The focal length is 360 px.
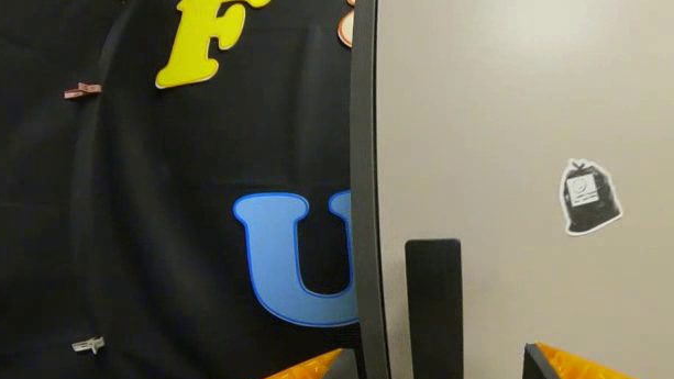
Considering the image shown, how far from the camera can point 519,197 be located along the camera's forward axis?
0.21m

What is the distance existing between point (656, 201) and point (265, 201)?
0.65 meters

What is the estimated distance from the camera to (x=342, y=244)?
0.69 metres

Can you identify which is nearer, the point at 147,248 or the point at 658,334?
the point at 658,334

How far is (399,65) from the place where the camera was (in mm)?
233

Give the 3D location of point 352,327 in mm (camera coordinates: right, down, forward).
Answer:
(17, 311, 665)

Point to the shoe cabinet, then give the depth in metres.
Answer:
(572, 119), 0.197 metres

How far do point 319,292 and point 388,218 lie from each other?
1.653 ft

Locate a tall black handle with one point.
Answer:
(434,330)

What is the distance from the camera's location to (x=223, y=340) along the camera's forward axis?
2.271ft

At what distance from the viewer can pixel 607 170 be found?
0.19 m

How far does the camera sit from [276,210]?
0.71 metres

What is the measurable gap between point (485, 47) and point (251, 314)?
0.69m

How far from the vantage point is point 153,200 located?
2.454 ft

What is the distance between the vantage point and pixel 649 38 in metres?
0.18

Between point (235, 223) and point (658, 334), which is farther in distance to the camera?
point (235, 223)

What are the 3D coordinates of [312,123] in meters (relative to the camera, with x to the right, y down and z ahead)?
(-0.053, -0.152, 0.724)

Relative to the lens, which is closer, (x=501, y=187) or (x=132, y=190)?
(x=501, y=187)

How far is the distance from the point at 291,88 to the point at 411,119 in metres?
0.57
